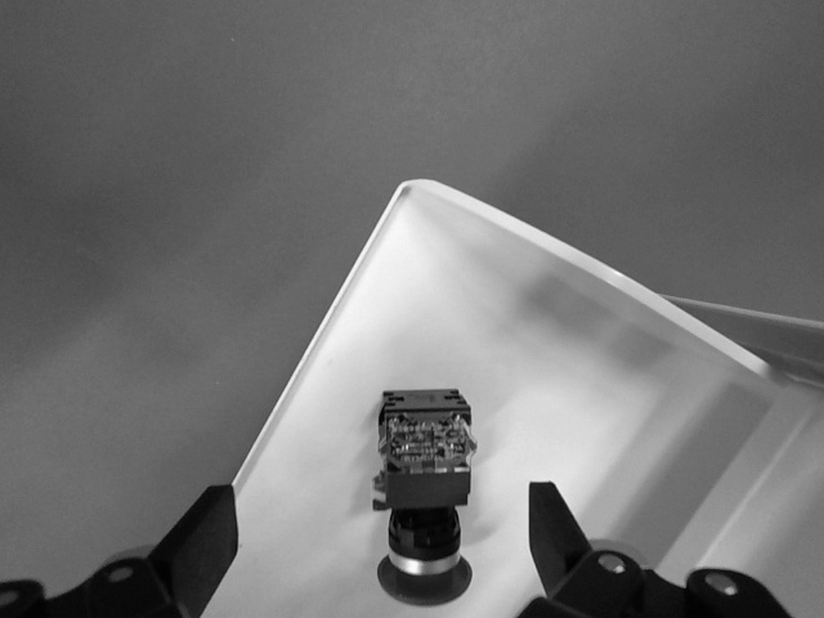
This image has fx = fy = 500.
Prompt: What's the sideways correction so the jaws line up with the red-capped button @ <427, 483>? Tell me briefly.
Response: Maybe 15 millimetres right.

